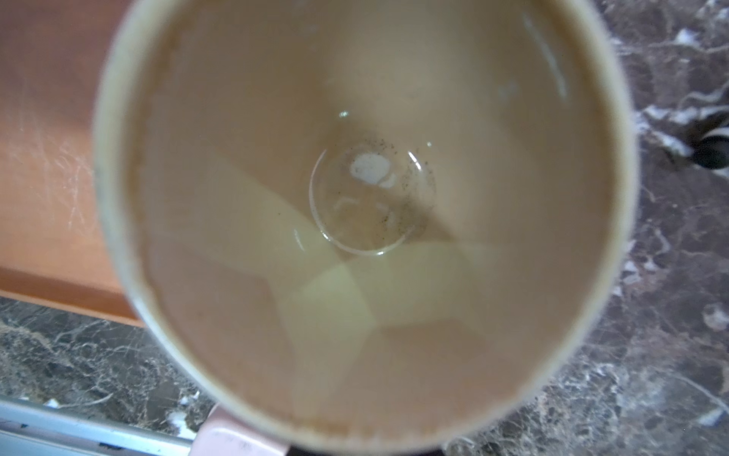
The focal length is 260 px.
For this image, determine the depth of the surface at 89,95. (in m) 0.123 m
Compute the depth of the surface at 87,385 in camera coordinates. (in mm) 147 mm
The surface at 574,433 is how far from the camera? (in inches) 5.8 in
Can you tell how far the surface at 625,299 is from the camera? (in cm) 13.7 cm
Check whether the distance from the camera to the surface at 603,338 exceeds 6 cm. yes
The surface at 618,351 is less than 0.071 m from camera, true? no
